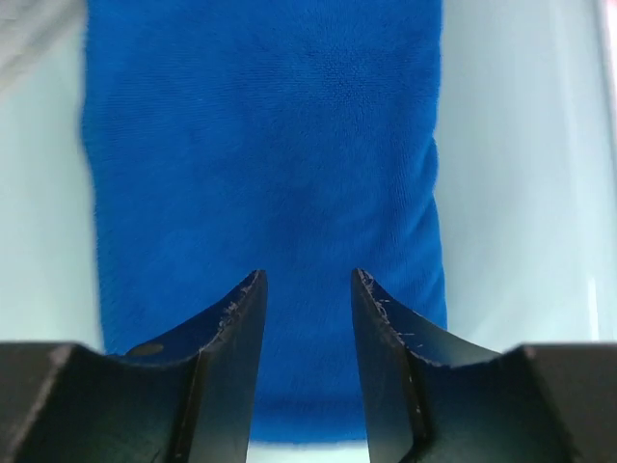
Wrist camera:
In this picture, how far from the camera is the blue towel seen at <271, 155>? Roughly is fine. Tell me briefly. 0.18 metres, roughly.
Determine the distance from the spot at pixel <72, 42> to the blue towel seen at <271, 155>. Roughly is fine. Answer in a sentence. My estimate is 0.12 metres.
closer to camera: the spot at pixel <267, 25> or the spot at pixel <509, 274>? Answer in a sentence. The spot at pixel <267, 25> is nearer the lens.
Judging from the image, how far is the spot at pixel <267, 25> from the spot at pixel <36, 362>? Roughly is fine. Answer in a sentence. I get 0.17 metres.
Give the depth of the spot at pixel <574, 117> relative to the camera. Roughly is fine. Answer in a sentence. Its depth is about 0.21 metres.
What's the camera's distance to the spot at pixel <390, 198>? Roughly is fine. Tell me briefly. Roughly 0.18 metres.
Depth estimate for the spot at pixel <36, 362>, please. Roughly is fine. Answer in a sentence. It's roughly 0.03 metres from the lens.
